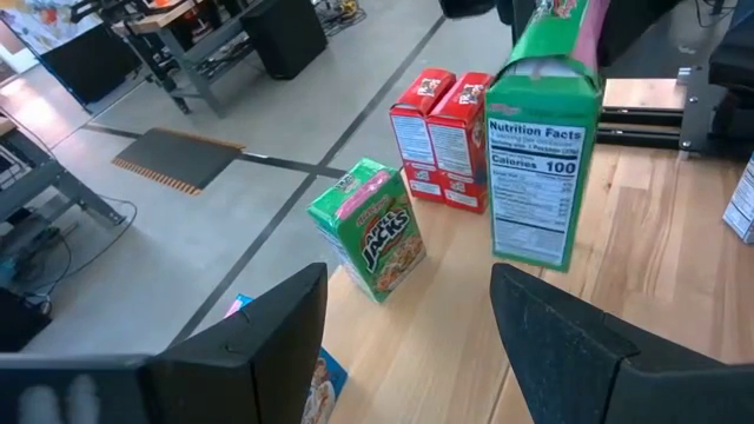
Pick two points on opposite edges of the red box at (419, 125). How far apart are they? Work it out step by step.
Physical size: about 13.5 cm
Edge pixels: (413, 194), (425, 70)
Apparent size = sqrt((425 - 413)^2 + (194 - 70)^2) = 125 px
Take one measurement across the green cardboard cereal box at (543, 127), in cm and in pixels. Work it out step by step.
Physical size: about 3.9 cm
Edge pixels: (485, 116), (594, 137)
Apparent size = sqrt((594 - 485)^2 + (137 - 116)^2) = 111 px
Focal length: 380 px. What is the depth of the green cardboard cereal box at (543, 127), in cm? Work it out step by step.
Depth = focal length * physical size / apparent size = 380 * 3.9 / 111 = 13.4 cm
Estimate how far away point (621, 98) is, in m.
0.669
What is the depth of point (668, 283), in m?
0.443
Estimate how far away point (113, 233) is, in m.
2.591
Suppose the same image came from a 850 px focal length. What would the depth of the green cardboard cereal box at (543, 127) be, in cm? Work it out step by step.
Depth = focal length * physical size / apparent size = 850 * 3.9 / 111 = 29.9 cm
